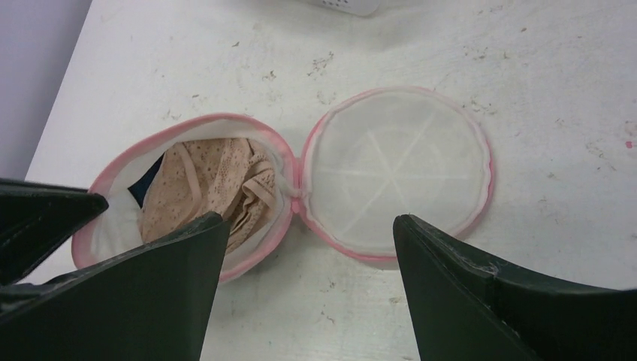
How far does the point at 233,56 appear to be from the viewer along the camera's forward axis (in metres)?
0.452

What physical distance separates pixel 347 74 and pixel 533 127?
18.7cm

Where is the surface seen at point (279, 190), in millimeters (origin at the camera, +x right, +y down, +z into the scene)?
(-29, 9, 264)

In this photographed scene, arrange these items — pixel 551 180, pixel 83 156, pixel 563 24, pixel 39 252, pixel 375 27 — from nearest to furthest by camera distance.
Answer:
pixel 39 252 < pixel 551 180 < pixel 563 24 < pixel 375 27 < pixel 83 156

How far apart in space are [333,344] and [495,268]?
8.76 inches

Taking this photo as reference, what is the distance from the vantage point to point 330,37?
1.269 ft

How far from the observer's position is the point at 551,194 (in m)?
0.241

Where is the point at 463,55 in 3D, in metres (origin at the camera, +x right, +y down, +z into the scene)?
(0.140, -0.118, 0.307)

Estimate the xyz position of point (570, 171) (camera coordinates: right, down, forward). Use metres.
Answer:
(0.190, -0.006, 0.240)

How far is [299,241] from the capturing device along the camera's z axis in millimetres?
316

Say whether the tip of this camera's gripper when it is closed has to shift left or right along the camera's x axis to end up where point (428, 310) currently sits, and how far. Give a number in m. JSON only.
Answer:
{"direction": "right", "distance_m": 0.040}

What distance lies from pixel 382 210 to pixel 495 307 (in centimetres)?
22.4

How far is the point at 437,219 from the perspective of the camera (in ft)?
0.884

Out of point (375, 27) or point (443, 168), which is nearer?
point (443, 168)

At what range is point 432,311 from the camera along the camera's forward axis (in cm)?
10.4

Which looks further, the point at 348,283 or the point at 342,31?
the point at 342,31

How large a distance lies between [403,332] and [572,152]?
0.618 ft

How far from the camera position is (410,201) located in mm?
283

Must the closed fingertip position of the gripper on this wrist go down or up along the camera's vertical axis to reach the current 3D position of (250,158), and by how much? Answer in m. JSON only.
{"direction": "up", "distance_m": 0.036}

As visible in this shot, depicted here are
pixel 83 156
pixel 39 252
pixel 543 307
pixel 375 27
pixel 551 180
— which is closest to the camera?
pixel 543 307

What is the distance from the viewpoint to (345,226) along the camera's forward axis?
29.8 centimetres

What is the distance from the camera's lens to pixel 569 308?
0.160 feet

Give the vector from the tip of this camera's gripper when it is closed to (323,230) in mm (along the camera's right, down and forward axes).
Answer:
(9, 26, 137)

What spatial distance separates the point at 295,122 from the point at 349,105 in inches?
2.97

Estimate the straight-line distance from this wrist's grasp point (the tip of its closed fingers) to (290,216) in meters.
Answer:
0.138

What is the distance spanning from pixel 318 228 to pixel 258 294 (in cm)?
9.6

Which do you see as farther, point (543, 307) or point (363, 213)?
point (363, 213)
